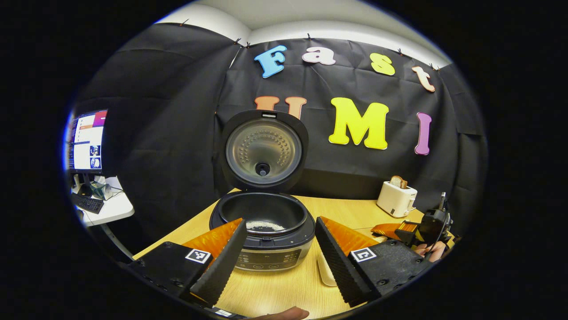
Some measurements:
pixel x=210, y=125 range from camera - 76 cm.
estimated depth of pixel x=365, y=140 - 60 cm.
pixel x=307, y=176 distance from viewpoint - 70 cm.
pixel x=290, y=141 range from camera - 32 cm.
pixel x=337, y=202 camera distance - 64 cm.
estimated depth of pixel x=301, y=213 - 27 cm.
pixel x=273, y=122 distance to camera - 29 cm.
distance between pixel x=307, y=176 and pixel x=273, y=122 - 47 cm.
